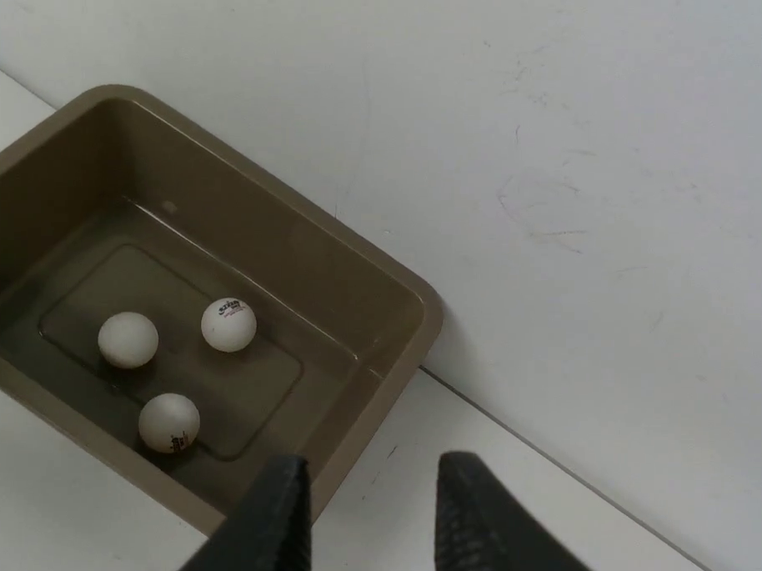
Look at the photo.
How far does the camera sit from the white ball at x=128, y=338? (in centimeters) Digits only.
50.7
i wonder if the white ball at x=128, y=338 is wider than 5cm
No
